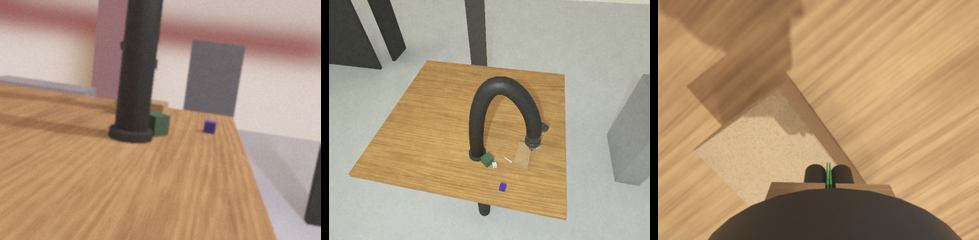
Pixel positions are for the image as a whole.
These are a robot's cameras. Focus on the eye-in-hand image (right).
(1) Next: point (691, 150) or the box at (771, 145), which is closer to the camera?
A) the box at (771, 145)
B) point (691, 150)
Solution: A)
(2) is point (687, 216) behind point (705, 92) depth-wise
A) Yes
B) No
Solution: A)
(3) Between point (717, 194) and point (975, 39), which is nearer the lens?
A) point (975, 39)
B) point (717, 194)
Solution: A)
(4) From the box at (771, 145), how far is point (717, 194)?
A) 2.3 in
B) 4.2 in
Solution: B)
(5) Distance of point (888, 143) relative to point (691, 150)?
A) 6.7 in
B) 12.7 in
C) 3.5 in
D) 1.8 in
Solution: A)
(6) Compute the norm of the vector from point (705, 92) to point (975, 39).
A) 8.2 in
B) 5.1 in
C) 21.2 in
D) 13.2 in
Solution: A)
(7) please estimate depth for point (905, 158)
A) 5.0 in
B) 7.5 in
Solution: B)
